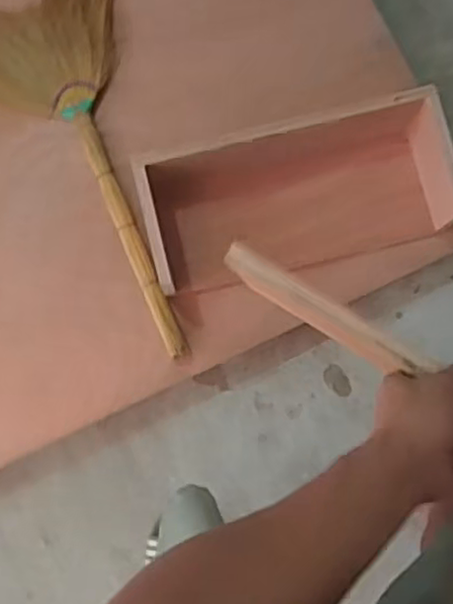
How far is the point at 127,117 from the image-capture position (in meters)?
1.268

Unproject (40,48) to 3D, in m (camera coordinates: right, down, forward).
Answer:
(-0.356, -0.483, 1.271)

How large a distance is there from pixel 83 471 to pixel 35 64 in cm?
78.4

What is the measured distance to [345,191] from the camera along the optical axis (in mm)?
1191

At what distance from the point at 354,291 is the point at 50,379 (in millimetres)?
599

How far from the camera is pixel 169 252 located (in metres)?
1.188

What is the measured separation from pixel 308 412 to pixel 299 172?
0.456 meters

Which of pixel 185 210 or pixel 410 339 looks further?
pixel 410 339

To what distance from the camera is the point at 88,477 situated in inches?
49.99

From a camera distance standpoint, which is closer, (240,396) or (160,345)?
(160,345)

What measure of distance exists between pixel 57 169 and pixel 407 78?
0.675 m

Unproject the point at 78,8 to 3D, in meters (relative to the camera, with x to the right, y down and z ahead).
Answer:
(-0.279, -0.553, 1.259)

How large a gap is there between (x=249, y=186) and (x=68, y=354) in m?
0.453

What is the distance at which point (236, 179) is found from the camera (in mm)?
1158

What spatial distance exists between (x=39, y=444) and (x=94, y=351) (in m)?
0.213

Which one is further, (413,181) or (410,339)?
(410,339)

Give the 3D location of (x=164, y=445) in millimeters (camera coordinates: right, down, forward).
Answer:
(-121, 280, 1286)

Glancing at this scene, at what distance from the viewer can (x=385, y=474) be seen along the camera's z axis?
16.57 inches

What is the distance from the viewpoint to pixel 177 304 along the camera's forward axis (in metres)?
1.211

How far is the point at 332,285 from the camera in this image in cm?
127.0

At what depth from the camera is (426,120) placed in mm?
1108
